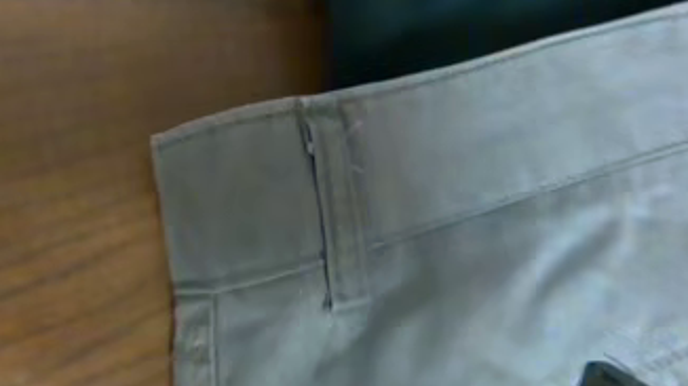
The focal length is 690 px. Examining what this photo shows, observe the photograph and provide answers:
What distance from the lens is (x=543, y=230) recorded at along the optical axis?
0.645ft

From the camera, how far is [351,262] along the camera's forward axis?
175 millimetres

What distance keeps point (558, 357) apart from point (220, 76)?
120 millimetres

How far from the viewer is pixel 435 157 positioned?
183 mm

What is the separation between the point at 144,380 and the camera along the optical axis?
168mm

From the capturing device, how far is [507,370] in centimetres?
18.8

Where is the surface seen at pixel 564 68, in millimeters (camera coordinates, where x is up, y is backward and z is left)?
(35, -195, -60)

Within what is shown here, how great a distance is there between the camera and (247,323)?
0.171 m

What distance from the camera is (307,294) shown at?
0.173 m

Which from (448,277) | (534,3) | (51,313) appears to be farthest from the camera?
(534,3)

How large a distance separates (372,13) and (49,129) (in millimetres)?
92

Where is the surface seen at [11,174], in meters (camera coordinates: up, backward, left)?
(0.005, -0.160, 0.082)

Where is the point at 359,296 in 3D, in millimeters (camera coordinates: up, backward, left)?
(-26, -176, -3)

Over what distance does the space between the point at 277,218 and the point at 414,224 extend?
0.118 feet

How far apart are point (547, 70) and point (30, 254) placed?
0.471ft

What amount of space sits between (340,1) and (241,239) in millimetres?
71

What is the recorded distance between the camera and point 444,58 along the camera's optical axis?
20.0cm

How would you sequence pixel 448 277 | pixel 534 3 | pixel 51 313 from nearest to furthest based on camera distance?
pixel 51 313
pixel 448 277
pixel 534 3

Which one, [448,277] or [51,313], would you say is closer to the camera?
[51,313]

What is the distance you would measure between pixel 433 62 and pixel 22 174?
11.6 cm

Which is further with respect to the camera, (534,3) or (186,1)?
(534,3)

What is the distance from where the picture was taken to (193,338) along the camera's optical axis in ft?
0.560
